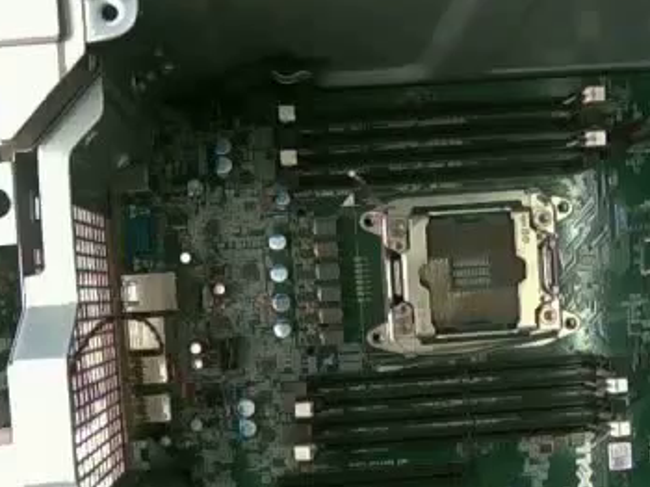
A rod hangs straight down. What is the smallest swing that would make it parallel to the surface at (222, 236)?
About 88 degrees
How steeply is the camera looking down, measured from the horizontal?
About 86 degrees
